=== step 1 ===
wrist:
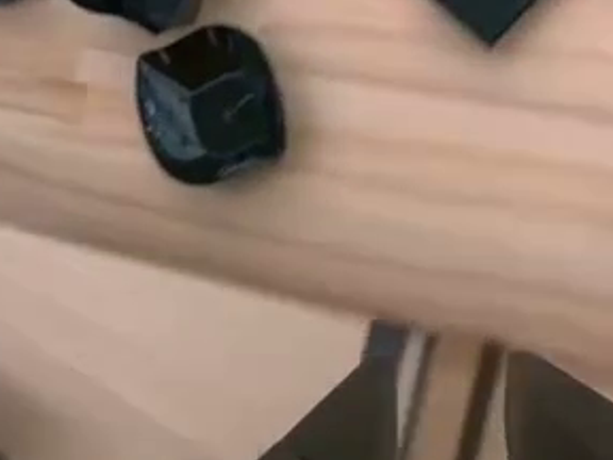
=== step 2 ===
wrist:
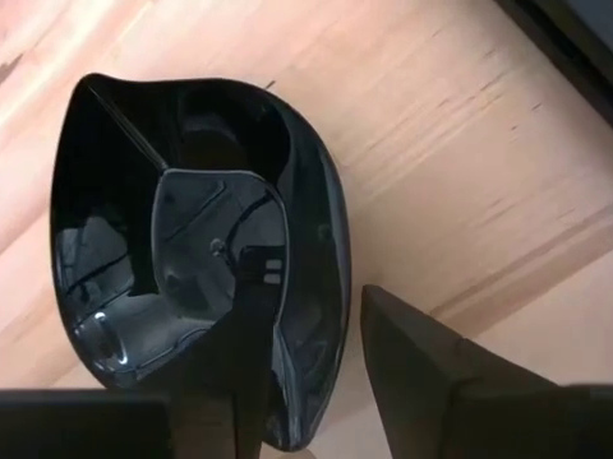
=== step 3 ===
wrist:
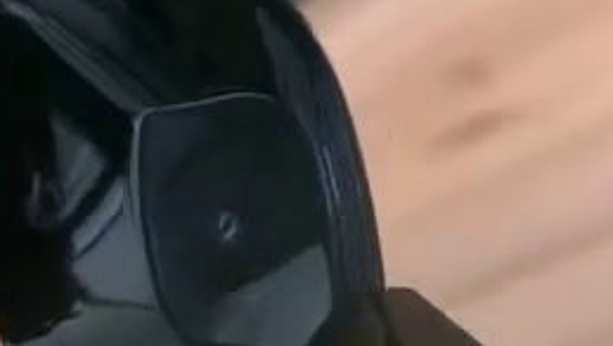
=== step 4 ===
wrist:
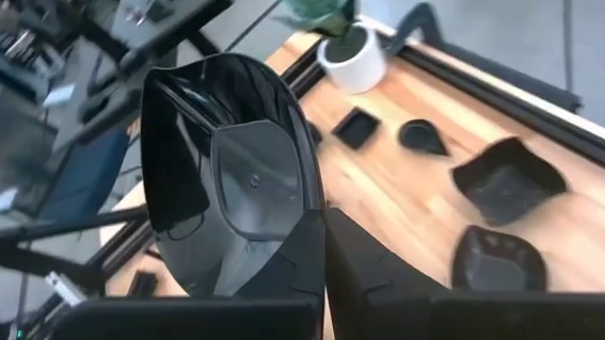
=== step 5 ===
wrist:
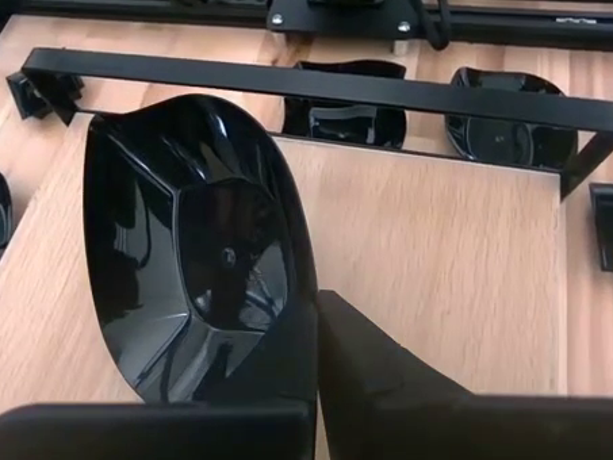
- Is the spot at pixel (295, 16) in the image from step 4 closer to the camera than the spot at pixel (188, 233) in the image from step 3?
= No.
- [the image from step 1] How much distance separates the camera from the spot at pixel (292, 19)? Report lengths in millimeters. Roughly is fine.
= 407
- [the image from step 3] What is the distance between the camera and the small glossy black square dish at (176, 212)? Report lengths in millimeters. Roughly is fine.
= 132
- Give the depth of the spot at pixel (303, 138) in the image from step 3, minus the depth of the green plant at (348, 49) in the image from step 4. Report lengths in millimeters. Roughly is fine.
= -430
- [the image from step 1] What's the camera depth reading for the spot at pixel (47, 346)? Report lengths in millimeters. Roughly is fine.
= 253
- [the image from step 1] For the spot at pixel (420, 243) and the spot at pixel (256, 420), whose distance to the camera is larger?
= spot at pixel (420, 243)
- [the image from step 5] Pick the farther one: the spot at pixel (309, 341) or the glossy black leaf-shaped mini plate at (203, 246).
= glossy black leaf-shaped mini plate at (203, 246)
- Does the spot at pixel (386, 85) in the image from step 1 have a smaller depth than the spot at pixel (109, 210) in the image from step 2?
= No.
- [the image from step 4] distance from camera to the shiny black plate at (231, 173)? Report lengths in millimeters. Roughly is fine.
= 142
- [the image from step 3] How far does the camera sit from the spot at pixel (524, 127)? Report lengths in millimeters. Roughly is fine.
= 241
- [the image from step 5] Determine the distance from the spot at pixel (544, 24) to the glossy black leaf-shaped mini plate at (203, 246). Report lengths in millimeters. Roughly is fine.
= 356
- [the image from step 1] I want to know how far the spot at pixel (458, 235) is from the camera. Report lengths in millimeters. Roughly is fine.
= 350
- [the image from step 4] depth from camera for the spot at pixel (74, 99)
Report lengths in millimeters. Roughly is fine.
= 1094
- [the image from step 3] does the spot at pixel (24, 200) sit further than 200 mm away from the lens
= No.
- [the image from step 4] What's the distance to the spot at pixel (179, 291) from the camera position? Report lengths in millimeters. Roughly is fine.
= 586
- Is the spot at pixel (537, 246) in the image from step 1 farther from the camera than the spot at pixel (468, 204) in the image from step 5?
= Yes.
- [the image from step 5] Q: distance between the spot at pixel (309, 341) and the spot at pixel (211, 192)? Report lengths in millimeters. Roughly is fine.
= 81
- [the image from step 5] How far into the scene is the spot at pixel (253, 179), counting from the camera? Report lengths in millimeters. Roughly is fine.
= 138
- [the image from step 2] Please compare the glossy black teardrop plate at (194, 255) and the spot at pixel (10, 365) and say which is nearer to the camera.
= glossy black teardrop plate at (194, 255)
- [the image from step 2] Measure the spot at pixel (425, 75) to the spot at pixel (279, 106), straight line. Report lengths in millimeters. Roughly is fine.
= 41
